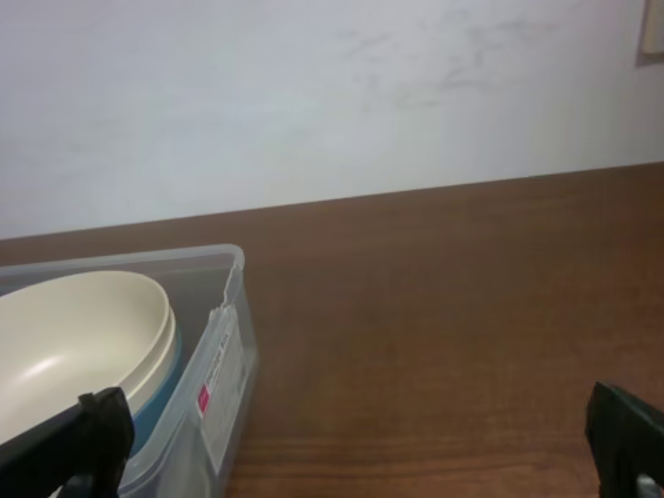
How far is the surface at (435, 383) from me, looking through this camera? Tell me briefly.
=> The depth at the surface at (435, 383) is 12.4 in.
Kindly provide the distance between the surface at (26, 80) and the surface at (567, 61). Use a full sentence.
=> Between the surface at (26, 80) and the surface at (567, 61), the distance is 26.6 in.
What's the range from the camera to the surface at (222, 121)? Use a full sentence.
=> The z-distance from the camera to the surface at (222, 121) is 23.3 in.
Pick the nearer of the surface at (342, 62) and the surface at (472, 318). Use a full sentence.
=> Of the surface at (342, 62) and the surface at (472, 318), the camera is closer to the surface at (472, 318).
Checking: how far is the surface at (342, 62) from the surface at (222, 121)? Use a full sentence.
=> The direct distance between the surface at (342, 62) and the surface at (222, 121) works out to 6.8 in.
